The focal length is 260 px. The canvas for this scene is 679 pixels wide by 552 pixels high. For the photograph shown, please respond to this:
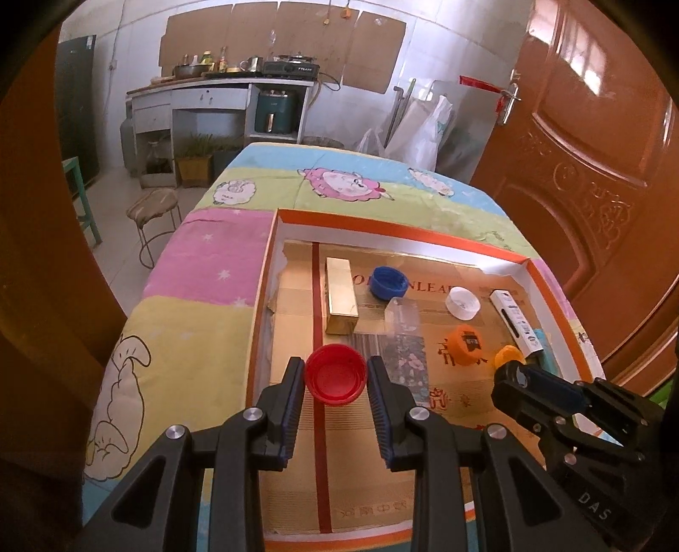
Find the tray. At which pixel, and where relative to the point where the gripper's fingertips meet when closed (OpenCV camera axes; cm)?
(408, 232), offset (6.6, -9.5, 10.1)

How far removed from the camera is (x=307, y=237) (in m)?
0.23

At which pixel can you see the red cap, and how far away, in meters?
(335,375), 0.128 meters

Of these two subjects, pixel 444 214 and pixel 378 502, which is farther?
pixel 444 214

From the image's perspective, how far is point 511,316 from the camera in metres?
0.21

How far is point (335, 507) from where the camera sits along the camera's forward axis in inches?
4.03

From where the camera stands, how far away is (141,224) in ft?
2.64

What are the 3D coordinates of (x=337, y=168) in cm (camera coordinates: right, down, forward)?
(0.0, -20.5, 38.2)

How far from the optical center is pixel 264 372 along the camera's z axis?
0.466ft

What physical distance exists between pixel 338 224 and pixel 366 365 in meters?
0.14

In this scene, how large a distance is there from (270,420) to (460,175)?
5.112 ft

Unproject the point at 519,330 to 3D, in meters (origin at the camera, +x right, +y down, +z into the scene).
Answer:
(0.168, 0.031, 0.196)

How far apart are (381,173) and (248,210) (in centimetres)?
25.6

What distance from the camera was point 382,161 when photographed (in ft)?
1.48

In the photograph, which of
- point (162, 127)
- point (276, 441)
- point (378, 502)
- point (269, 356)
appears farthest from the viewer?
point (162, 127)

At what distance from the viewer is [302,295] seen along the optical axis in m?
0.19

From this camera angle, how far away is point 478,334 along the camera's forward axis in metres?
0.18

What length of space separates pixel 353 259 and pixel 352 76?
1892mm
